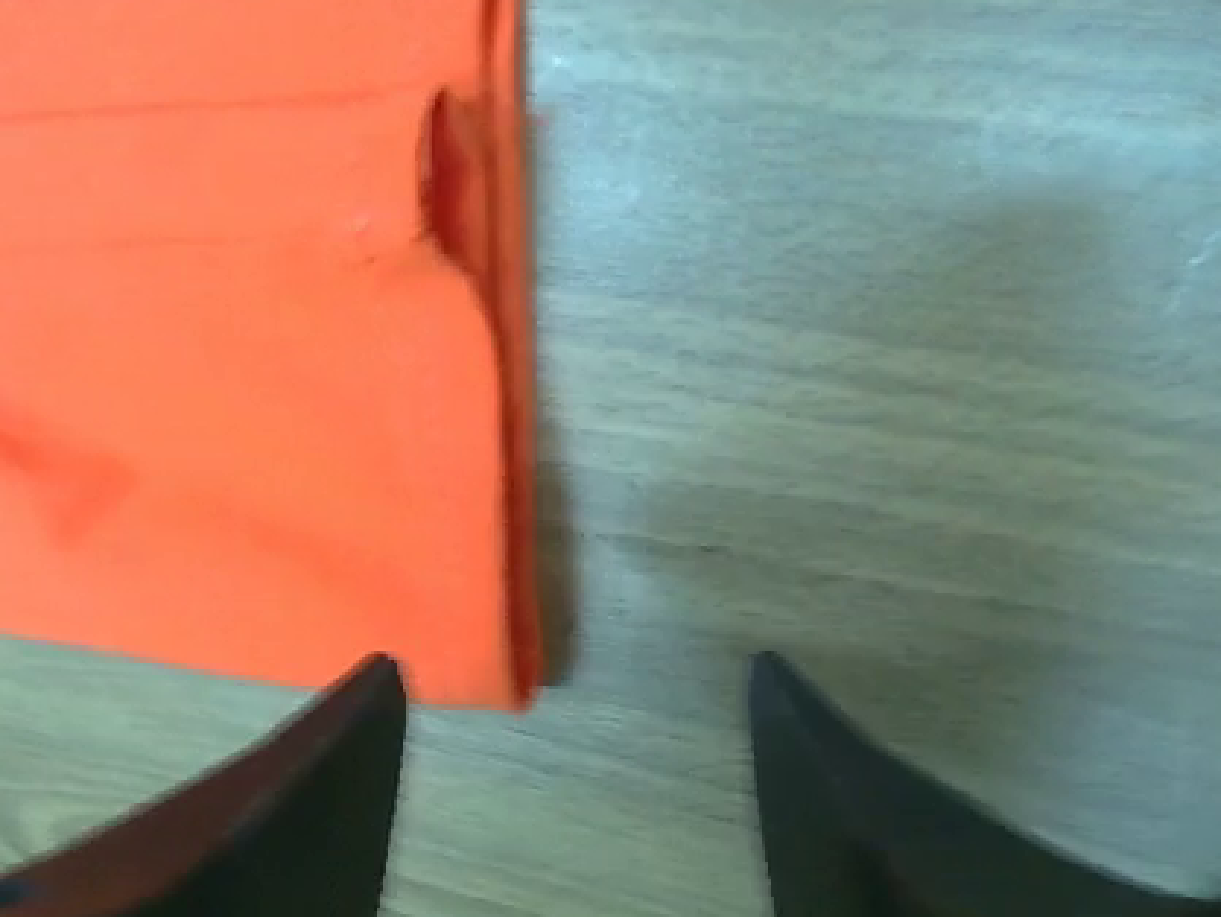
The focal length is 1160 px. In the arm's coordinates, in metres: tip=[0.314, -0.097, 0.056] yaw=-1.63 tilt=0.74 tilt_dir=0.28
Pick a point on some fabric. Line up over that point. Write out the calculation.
Fabric: pixel (103, 275)
Where the gripper would land: (661, 600)
Gap right in the image ≈ -0.099 m
Gap up in the image ≈ 0.055 m
Image right, in the arm's axes = (cos(yaw), sin(yaw)) = (cos(-1.63), sin(-1.63)) = (-0.059, -0.998)
Image up, in the arm's axes = (-sin(yaw), cos(yaw)) = (0.998, -0.059)
Move = gap right · image right + gap up · image up = -0.099 · (-0.059, -0.998) + 0.055 · (0.998, -0.059) = (0.061, 0.096) m
Target = tip + move = (0.314, -0.097) + (0.061, 0.096) = (0.375, -0.001) m
Distance to move = √(0.061² + 0.096²) = 0.114 m
Lined up before the move (within 0.02 m)? 0.114 ≥ 0.02, so no
